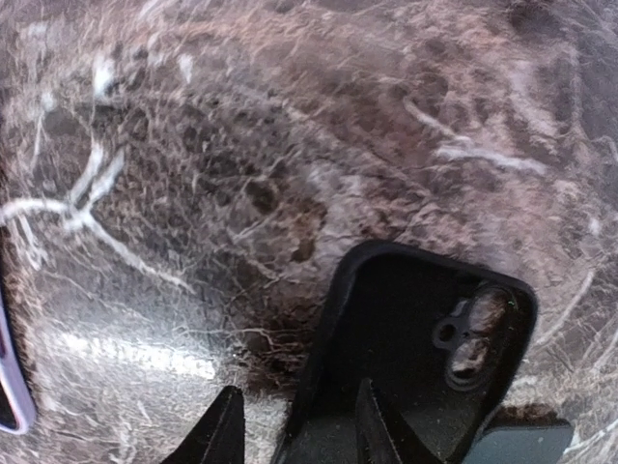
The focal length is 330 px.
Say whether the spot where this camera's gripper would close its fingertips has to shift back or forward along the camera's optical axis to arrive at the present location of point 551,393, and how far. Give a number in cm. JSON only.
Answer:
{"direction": "forward", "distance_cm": 1.9}

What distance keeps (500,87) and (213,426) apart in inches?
5.33

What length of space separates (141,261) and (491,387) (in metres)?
0.14

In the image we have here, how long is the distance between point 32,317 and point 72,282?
3.1 cm

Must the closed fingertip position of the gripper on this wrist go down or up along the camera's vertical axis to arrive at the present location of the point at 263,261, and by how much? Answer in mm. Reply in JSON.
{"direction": "up", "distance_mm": 43}

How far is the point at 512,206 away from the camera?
0.10m

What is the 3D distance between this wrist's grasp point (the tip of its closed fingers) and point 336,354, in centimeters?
1.9

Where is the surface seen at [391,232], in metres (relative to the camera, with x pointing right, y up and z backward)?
(0.028, 0.000, -0.099)

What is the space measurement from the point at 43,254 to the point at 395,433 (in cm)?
12.6

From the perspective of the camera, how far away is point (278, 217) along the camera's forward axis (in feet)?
0.32

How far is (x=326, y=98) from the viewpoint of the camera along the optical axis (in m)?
0.09

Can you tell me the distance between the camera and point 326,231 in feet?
0.32

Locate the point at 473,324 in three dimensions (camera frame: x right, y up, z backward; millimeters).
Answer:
(61, -32, -103)

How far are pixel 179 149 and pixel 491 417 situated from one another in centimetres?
15.8

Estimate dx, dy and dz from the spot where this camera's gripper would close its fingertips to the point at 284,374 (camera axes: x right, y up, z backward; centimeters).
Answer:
(-0.6, 0.5, -1.1)

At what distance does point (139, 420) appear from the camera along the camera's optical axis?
0.11 meters

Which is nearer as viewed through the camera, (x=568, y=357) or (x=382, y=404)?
(x=382, y=404)

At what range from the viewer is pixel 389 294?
10.0 cm

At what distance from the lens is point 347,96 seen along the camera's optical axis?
0.09m

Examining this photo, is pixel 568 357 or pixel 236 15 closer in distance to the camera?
pixel 236 15

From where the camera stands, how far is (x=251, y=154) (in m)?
0.09

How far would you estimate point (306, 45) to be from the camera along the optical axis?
90 millimetres

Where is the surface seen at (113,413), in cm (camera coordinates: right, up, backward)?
(-7.5, -7.3, -10.5)

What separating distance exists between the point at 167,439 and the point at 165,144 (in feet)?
0.36
